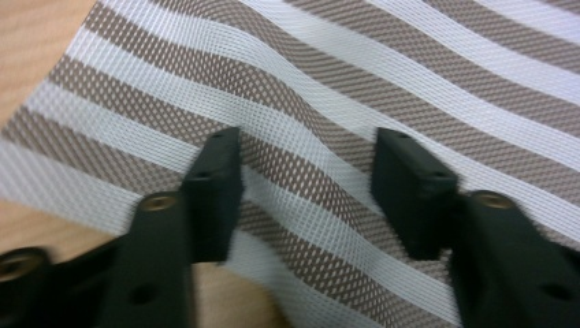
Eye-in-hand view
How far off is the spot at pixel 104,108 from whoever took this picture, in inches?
5.1 in
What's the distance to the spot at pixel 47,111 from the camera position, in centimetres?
12.6 cm
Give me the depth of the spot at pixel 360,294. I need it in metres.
0.124 m
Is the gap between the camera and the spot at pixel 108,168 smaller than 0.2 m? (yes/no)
yes
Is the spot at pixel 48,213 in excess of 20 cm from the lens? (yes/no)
no
